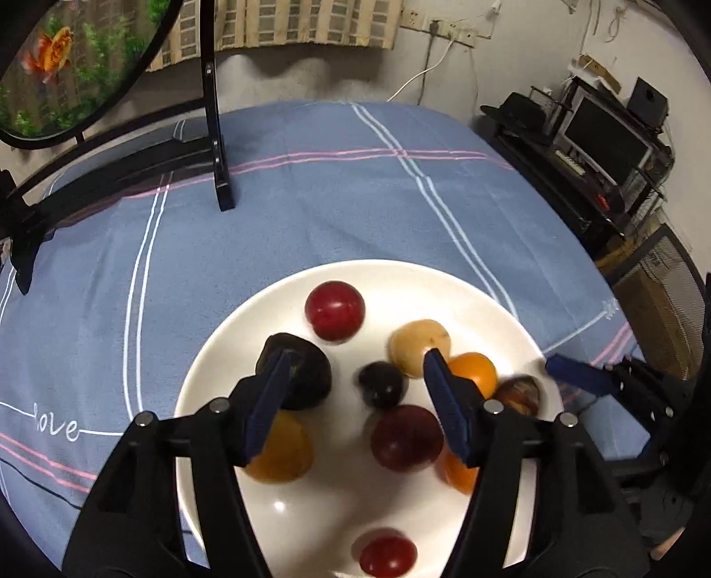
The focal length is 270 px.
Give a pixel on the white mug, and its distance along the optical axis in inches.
No white mug visible.
Point to a white plate, then give the depth in inches.
x=444, y=284, 7.6 in
From this vantage point, how far off is pixel x=354, y=195, in inches? Just the number.
10.7
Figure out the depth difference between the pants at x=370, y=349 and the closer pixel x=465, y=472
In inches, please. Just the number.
Can't see any pants.
